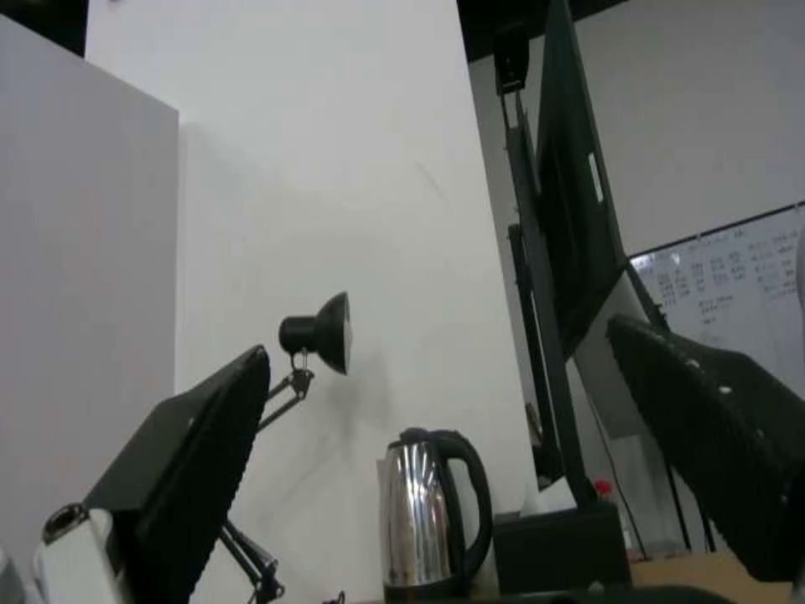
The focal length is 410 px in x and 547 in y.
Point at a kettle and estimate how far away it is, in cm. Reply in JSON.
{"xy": [428, 564], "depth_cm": 69.3}
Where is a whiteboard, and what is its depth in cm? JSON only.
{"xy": [722, 286], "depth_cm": 242.7}
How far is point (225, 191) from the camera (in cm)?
107.7
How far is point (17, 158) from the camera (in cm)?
80.6
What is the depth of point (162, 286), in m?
1.041
